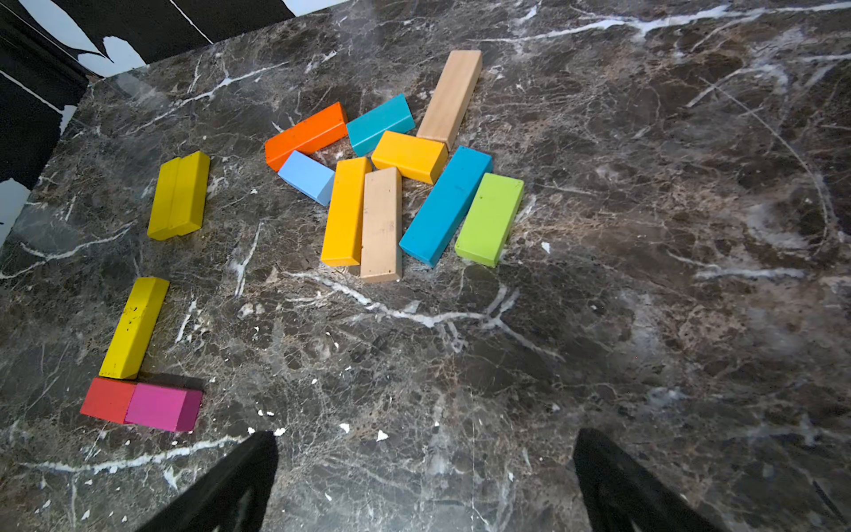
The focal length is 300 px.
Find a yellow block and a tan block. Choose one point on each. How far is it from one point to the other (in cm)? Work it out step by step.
Yellow block: at (122, 362), depth ≈ 27.1 cm
Tan block: at (382, 185), depth ≈ 24.9 cm
Offset in the image plane ≈ 28.0 cm
Depth offset = 27.1 - 24.9 = 2.2 cm
Total distance = √(offset in the image plane² + depth offset²) = √(28.0² + 2.2²) = 28.1 cm
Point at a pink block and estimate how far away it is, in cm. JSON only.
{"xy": [164, 408], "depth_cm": 24.1}
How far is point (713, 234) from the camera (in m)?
0.181
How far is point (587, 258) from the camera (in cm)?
19.8
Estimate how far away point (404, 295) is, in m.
0.228
